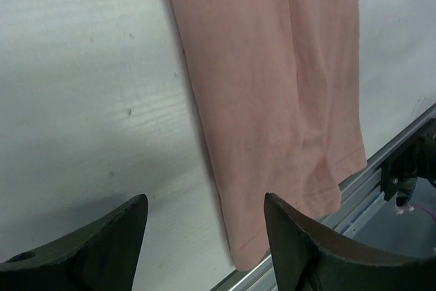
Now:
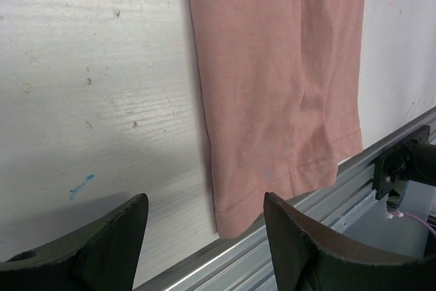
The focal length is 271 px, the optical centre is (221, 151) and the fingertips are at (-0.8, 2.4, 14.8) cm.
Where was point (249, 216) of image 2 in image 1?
[261, 250]
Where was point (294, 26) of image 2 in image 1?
[290, 82]
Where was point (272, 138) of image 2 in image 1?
[277, 180]
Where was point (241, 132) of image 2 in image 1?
[248, 181]
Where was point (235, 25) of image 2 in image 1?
[234, 97]
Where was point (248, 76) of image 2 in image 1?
[250, 135]
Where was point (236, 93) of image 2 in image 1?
[240, 152]
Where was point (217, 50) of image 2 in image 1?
[220, 122]
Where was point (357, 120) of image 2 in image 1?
[360, 138]
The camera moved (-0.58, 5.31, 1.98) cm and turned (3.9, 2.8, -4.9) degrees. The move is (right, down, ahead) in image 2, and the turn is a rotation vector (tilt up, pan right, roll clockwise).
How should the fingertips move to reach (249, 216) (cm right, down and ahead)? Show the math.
Match in image 1: (261, 250)
Lens distortion: small
Without the rotation = (261, 250) rotated by (-3.9, -2.8, 4.9) degrees = (239, 273)
Disparity in y = 273 − 216 = 57 px
Pixels from centre = 273 − 151 = 122 px
Depth = (focal length × move down − pixels from centre × move ahead) ÷ disparity = (271 × 5.31 − 122 × 1.98) ÷ 57 = (1439.01 − 241.56) ÷ 57 = 1197.45 ÷ 57 = 21.0 cm
Right of the camera = (x − centre x) × depth ÷ focal length = (249 − 221) × 21.0 ÷ 271 = 2.2 cm
Down from the camera = (y − centre y) × depth ÷ focal length = (216 − 151) × 21.0 ÷ 271 = 5.0 cm
From the fingertips = (right, down, depth) − fingertips = (2.2, 5.0, 21.0) − (-0.8, 2.4, 14.8) = (3.0, 2.6, 6.2) cm
Would the fingertips close on that exact spot? no
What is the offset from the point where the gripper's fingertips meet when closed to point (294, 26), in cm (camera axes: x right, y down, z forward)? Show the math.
Match in image 1: (290, 82)
Lens distortion: small
Without the rotation = (290, 82) rotated by (-3.9, -2.8, 4.9) degrees = (280, 107)
Disparity in y = 107 − 26 = 81 px
Pixels from centre = 107 − 151 = -44 px
Depth = (focal length × move down − pixels from centre × move ahead) ÷ disparity = (271 × 5.31 − (-44) × 1.98) ÷ 81 = (1439.01 − (-87.12)) ÷ 81 = 1526.13 ÷ 81 = 18.8 cm
Right of the camera = (x − centre x) × depth ÷ focal length = (294 − 221) × 18.8 ÷ 271 = 5.1 cm
Down from the camera = (y − centre y) × depth ÷ focal length = (26 − 151) × 18.8 ÷ 271 = -8.7 cm
From the fingertips = (right, down, depth) − fingertips = (5.1, -8.7, 18.8) − (-0.8, 2.4, 14.8) = (5.9, -11.1, 4.0) cm
Would the fingertips close on that exact spot? no
